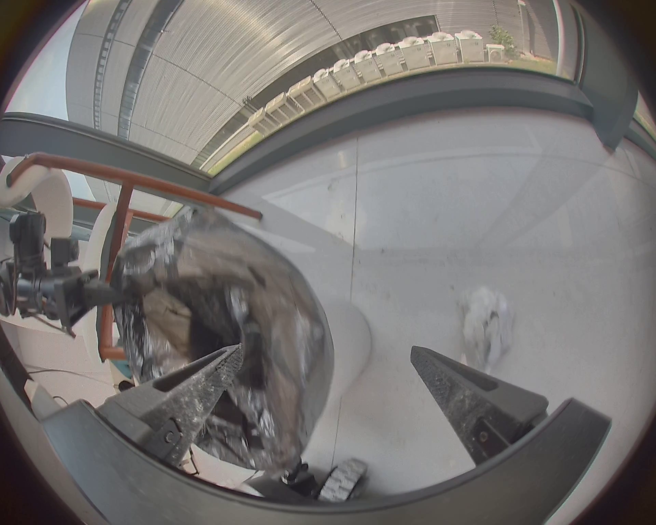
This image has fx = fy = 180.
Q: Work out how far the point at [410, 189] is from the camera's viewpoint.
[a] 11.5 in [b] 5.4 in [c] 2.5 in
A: [a] 11.5 in
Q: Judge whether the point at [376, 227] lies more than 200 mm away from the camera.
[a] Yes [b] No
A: [a] Yes
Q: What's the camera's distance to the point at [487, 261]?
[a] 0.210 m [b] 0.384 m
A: [a] 0.210 m
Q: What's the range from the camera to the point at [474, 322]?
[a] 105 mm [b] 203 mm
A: [b] 203 mm
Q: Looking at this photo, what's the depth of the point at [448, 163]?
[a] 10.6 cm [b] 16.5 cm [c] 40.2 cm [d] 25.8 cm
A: [d] 25.8 cm
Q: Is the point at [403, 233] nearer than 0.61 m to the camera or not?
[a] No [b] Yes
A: [b] Yes
